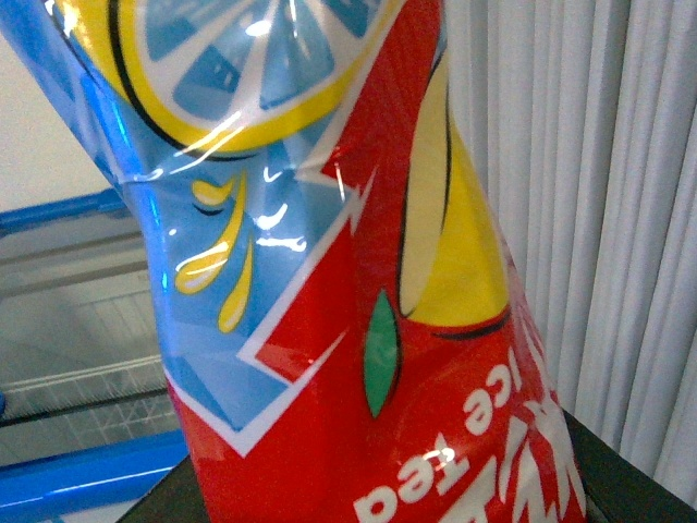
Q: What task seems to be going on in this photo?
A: A gripper seems to be picking up or moving a shiny ice tea package.
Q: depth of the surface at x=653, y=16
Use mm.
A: 302 mm
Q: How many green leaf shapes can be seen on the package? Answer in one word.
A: One
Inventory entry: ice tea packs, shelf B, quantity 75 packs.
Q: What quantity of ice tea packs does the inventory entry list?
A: The entry lists 75 packs of ice tea.
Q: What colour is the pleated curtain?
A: Light grey or white
